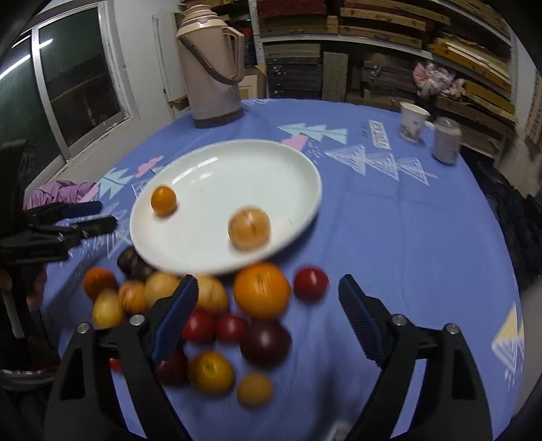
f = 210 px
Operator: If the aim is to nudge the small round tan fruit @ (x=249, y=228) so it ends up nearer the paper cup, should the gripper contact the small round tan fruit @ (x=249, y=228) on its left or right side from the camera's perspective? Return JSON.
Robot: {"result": "left"}
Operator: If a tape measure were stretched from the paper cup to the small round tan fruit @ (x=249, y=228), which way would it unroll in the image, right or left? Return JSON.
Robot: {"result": "left"}
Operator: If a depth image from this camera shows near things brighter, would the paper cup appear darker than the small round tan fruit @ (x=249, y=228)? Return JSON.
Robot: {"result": "yes"}
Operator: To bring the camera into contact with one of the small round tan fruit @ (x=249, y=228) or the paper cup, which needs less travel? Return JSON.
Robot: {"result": "the small round tan fruit"}
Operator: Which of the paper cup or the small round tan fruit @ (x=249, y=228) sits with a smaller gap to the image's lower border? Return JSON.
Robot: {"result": "the small round tan fruit"}
